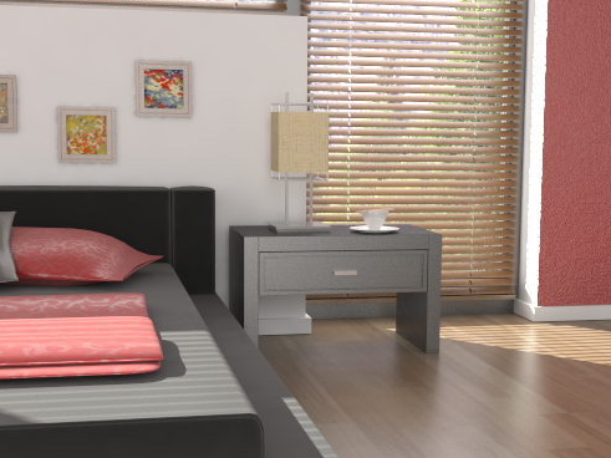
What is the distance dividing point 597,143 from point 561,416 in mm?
1786

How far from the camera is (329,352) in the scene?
389cm

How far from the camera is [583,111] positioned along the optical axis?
4497 mm

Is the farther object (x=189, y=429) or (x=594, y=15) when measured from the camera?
(x=594, y=15)

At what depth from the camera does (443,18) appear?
4593mm

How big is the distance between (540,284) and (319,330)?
962 mm

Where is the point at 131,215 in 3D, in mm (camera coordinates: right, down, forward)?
(-609, -45, 3904)

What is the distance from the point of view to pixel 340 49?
4.52 m

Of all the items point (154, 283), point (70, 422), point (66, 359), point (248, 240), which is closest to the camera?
point (70, 422)

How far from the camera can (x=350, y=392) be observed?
331 cm

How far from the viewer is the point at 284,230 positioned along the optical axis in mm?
3894

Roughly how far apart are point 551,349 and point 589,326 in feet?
1.70

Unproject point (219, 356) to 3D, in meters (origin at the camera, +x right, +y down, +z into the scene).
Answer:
(-0.18, 0.27, 2.36)

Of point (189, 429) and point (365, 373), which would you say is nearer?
point (189, 429)

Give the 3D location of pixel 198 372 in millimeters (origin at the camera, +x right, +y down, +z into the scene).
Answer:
(-212, 286, 2200)

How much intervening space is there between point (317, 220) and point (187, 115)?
0.74m

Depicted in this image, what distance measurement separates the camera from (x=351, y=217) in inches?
179

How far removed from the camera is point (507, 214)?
4.68 metres

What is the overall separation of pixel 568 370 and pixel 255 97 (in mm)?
1515

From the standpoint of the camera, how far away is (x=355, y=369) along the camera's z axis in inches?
143

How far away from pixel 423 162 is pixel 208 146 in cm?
100

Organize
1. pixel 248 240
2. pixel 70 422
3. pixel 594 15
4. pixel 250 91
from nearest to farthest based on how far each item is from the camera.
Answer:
pixel 70 422, pixel 248 240, pixel 250 91, pixel 594 15

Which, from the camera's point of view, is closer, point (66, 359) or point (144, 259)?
point (66, 359)
